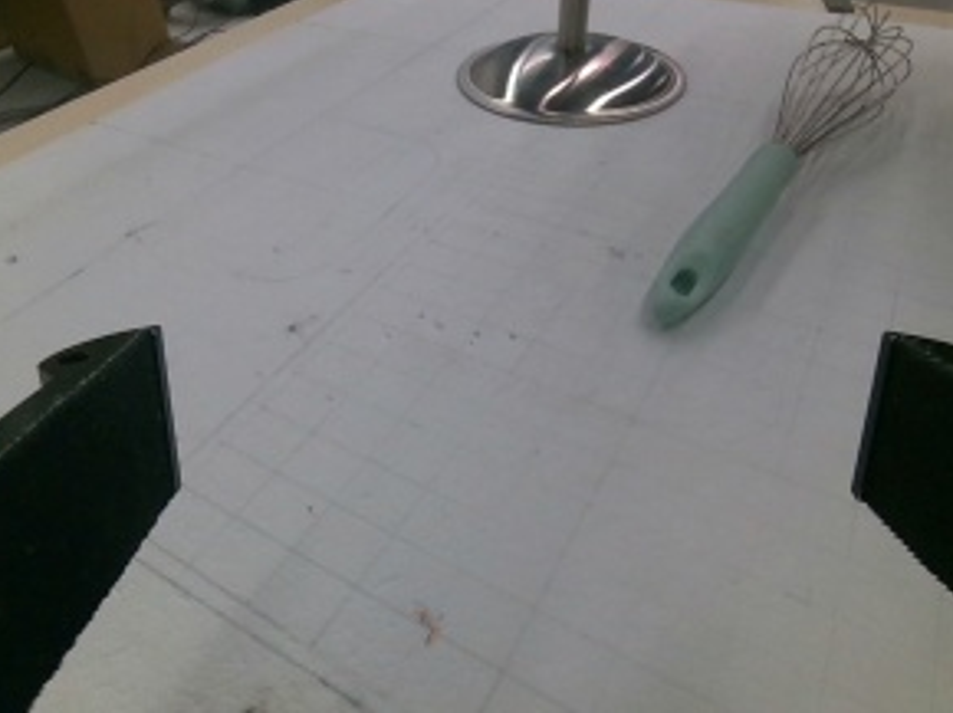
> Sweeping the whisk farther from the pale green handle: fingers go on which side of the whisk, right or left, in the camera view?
left
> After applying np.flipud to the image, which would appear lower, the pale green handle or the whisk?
the whisk
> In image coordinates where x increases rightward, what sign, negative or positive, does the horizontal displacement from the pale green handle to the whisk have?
positive
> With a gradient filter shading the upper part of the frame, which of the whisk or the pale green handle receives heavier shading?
the whisk
